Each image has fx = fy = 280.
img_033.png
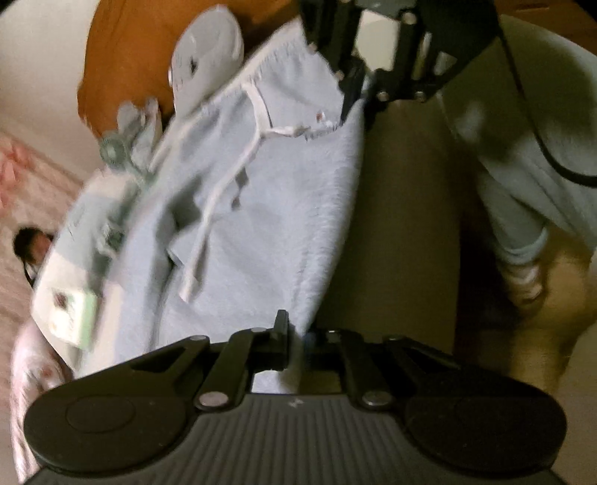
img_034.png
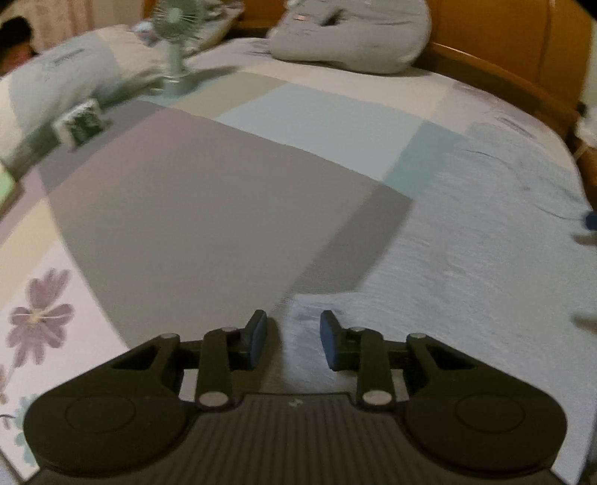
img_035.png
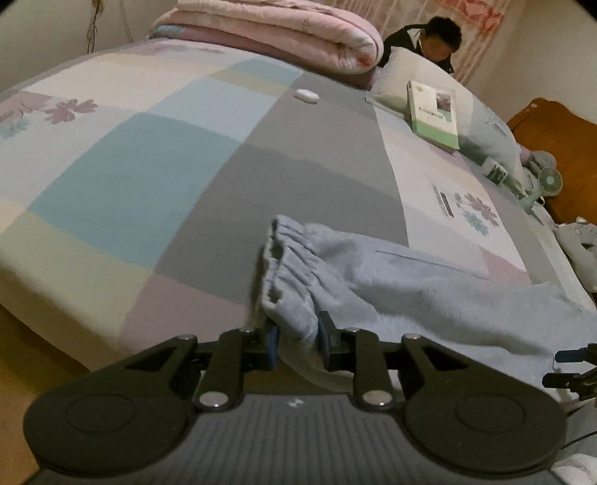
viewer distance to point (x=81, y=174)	23.0 cm.
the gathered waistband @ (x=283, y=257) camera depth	19.4 cm.
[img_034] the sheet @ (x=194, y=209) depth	23.4 cm.
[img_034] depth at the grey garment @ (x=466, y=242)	19.1 cm.
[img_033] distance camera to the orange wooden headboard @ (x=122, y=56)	80.0 cm.
